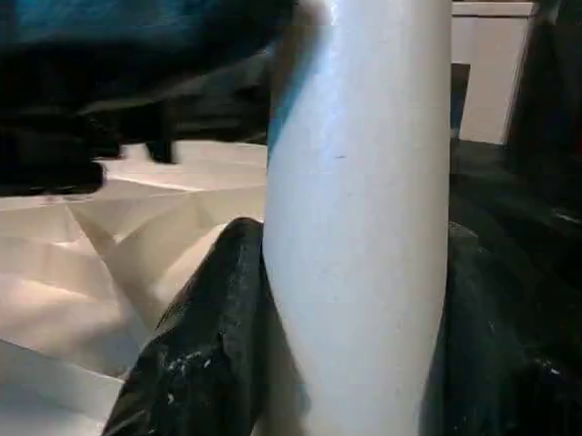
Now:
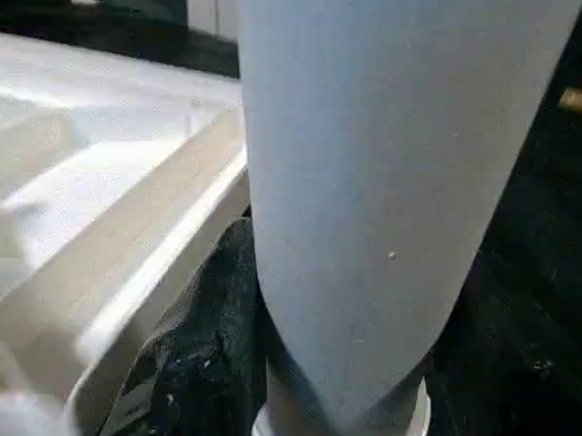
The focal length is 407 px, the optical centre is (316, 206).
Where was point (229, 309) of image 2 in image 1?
on the gripper
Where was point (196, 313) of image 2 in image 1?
on the gripper
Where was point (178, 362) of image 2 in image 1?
on the gripper
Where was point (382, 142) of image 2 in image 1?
out of view
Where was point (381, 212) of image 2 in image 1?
out of view
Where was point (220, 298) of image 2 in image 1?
on the gripper
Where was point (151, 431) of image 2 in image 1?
on the gripper
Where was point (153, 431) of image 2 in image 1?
on the gripper
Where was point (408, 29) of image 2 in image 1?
out of view
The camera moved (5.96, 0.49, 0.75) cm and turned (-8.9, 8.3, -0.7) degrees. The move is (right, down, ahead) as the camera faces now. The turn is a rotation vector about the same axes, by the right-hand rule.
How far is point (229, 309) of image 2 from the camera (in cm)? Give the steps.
Match in image 1: it moves with the camera, so can't triangulate
Depth ≈ 6.6 cm
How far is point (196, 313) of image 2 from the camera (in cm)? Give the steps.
Match in image 1: it moves with the camera, so can't triangulate
Depth ≈ 6.3 cm
